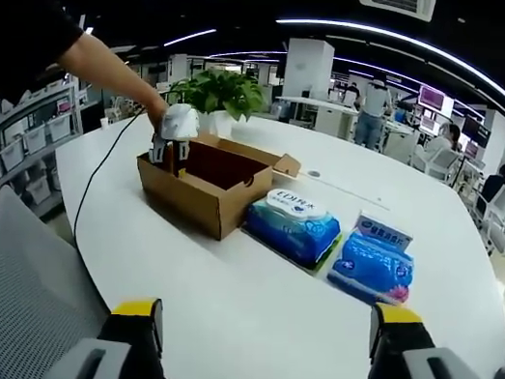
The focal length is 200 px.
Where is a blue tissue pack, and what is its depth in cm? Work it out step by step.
Location: (293, 224)
Endpoints: (256, 201), (329, 248)
Span in the image = √((329 - 256)² + (248 - 201)²) = 87 px
Actual span ≈ 14.6 cm
Distance from the camera = focal length × actual span / span in the image = 200 × 14.6 / 87 = 33.6 cm
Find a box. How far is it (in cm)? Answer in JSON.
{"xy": [229, 175], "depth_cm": 46.9}
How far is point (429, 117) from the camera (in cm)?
228.1
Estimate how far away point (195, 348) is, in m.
0.19
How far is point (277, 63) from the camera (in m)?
4.96
